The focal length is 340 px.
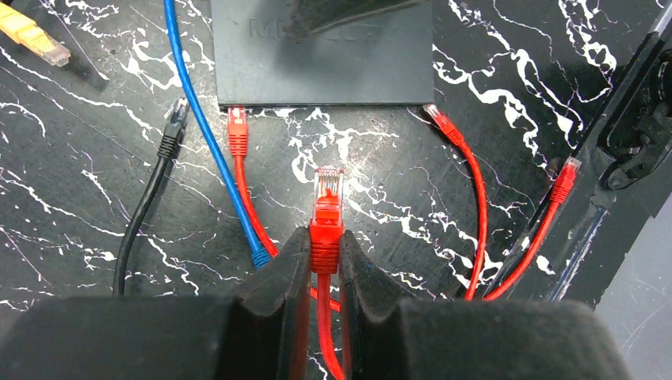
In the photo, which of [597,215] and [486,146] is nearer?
[486,146]

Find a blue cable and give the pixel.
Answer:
(198, 119)

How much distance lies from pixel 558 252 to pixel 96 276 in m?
0.40

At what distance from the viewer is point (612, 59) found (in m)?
0.33

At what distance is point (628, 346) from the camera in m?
0.37

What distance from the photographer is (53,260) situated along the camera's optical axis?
22.6cm

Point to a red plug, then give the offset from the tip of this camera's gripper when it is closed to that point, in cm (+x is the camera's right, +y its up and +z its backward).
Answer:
[327,198], offset (0.2, 1.6, 1.1)

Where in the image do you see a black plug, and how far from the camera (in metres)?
(172, 131), 0.224 metres

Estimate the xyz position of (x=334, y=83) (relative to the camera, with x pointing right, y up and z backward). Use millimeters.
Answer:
(4, 77, -240)

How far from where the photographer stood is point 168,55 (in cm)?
23.4

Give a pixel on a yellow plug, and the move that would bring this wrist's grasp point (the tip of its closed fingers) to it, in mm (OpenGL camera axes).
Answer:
[32, 36], offset (-161, 104, -37)

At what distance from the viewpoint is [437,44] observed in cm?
28.5

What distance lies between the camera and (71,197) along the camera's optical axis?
8.90 inches

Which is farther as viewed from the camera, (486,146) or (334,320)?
(486,146)

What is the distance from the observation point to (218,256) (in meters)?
0.25

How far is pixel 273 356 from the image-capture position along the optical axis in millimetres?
55

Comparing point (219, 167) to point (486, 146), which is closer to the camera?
point (219, 167)

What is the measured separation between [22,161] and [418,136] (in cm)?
28.1

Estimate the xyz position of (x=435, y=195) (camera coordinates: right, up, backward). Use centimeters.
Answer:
(9.1, -0.2, -29.5)

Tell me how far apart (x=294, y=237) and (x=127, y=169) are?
0.544 ft

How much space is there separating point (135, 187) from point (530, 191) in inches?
13.16
